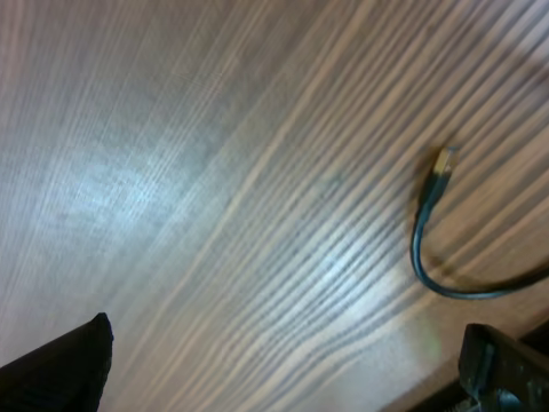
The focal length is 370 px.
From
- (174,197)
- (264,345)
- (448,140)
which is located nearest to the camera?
(448,140)

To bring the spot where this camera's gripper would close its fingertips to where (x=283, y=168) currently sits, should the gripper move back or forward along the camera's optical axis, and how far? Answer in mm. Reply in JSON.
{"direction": "forward", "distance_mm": 100}

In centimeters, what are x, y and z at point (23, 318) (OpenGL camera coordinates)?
(-18.5, -8.3, -28.1)

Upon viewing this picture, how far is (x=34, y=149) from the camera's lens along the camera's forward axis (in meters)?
0.201

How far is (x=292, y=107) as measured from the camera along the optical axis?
0.580ft

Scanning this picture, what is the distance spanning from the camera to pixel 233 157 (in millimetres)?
194

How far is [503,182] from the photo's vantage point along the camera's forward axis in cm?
18.9

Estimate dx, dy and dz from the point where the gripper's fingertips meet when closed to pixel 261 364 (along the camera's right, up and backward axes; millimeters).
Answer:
(-14, -90, -197)

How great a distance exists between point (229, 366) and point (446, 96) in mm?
249

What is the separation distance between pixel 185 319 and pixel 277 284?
7.6 centimetres

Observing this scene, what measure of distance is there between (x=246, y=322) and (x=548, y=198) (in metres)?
0.202

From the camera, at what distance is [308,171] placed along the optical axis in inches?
7.67

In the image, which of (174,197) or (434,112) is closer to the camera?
(434,112)

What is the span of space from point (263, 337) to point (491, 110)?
0.678 feet

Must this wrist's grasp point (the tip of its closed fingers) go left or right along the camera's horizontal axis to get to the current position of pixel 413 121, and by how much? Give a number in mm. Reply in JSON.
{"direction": "right", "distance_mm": 63}

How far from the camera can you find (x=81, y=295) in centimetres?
26.2

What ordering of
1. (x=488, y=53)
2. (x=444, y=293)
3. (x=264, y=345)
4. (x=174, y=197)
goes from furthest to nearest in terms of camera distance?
(x=264, y=345) → (x=444, y=293) → (x=174, y=197) → (x=488, y=53)

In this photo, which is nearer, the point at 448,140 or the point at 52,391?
the point at 52,391

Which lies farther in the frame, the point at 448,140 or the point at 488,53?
the point at 448,140

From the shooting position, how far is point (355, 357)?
279 millimetres

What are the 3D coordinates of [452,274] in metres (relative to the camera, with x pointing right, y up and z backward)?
(0.112, -0.043, -0.226)

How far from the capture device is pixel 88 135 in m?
0.194

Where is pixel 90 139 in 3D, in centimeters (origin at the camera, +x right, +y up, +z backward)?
(-9.4, 3.5, -19.5)

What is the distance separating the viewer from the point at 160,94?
0.586ft

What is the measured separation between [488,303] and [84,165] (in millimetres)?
261

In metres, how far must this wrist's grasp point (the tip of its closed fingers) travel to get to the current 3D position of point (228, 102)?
0.121

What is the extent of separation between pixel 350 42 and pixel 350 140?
46mm
